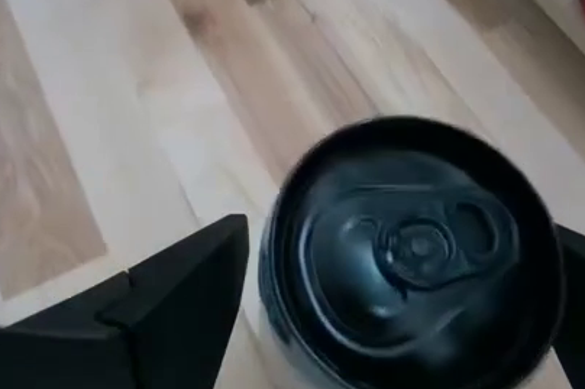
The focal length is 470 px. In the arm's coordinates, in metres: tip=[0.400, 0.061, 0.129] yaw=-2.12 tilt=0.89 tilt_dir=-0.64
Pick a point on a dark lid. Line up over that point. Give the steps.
Dark lid: at (413, 239)
Spot straight below the gripper: (388, 235)
Gap right in the image ≈ 0.002 m
Gap up in the image ≈ -0.007 m
Image right, in the arm's axes = (cos(yaw), sin(yaw)) = (cos(-2.12), sin(-2.12)) = (-0.522, -0.853)
Image up, in the arm's axes = (-sin(yaw), cos(yaw)) = (0.853, -0.522)
Move = gap right × image right + gap up × image up = 0.002 × (-0.522, -0.853) + (-0.007) × (0.853, -0.522) = (-0.007, 0.002) m
New position = tip + move = (0.400, 0.061) + (-0.007, 0.002) = (0.393, 0.063) m
Distance to move = √((-0.007)² + 0.002²) = 0.007 m
Lined up to begin with (within 0.02 m)? 0.007 < 0.02, so yes
